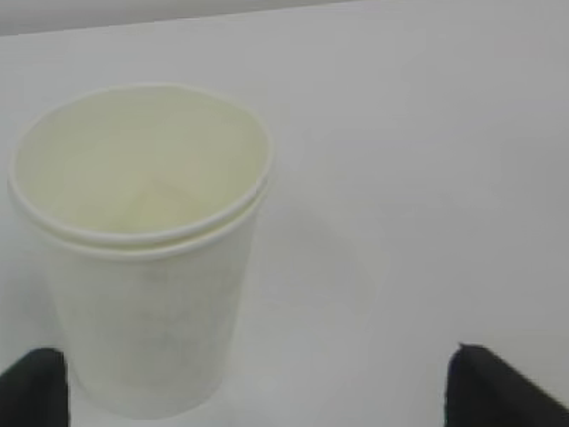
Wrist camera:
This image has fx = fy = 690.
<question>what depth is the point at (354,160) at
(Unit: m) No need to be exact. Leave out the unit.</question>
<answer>0.34</answer>
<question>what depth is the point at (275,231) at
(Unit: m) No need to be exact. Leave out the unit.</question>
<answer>0.29</answer>
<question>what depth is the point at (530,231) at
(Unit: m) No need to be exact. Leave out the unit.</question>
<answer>0.31</answer>
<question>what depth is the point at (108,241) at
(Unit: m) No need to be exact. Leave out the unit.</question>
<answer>0.16</answer>
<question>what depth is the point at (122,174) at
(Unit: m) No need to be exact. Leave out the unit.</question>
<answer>0.22</answer>
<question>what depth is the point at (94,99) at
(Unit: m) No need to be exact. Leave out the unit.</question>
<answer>0.20</answer>
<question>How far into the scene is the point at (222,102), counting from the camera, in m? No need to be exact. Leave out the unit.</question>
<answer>0.21</answer>
